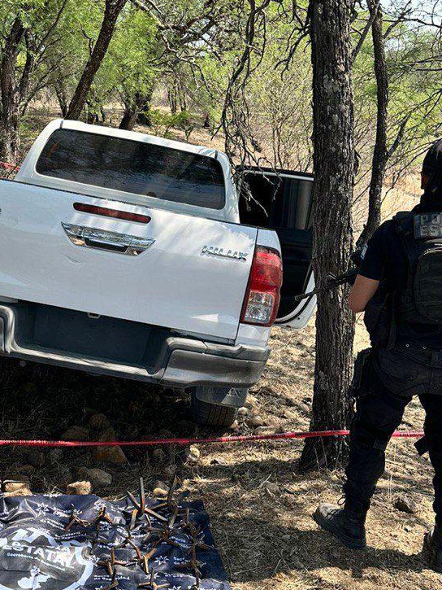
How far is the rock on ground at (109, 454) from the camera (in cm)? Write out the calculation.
Opposite edges: (95, 456), (126, 457)
Real size ≈ 18.9 cm
Size in pixels = √((126 - 95)² + (457 - 456)²) = 31 px
Focal length ≈ 680 px
Depth = focal length × real size / size in pixels = 680 × 18.9 / 31 = 414.6 cm
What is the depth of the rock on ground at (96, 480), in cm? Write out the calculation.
Opposite edges: (83, 478), (112, 478)
Real size ≈ 16.4 cm
Size in pixels = 112 - 83 = 29 px
Depth = focal length × real size / size in pixels = 680 × 16.4 / 29 = 384.6 cm
